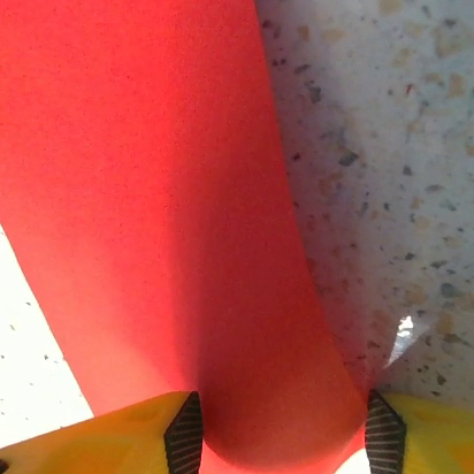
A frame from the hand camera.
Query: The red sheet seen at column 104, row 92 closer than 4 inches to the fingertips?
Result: Yes.
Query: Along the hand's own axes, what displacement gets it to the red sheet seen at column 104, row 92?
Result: 1.4 inches to the left, 2.4 inches up, 1.0 inches forward.
